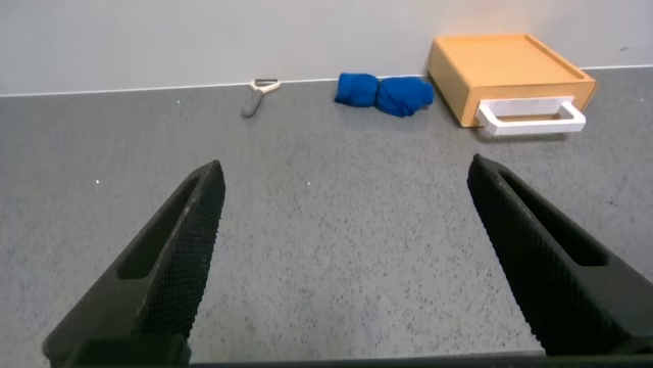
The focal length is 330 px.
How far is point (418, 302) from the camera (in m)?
0.34
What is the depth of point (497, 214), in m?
0.10
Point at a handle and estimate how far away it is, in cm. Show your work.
Position in the image: (547, 105)
Endpoints: (479, 118), (582, 113)
Size in pixels = √((582 − 479)² + (118 − 113)²) = 103 px
True size ≈ 15.3 cm
Depth = focal length × true size ÷ size in pixels = 330 × 15.3 ÷ 103 = 49.0 cm
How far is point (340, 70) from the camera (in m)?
0.69
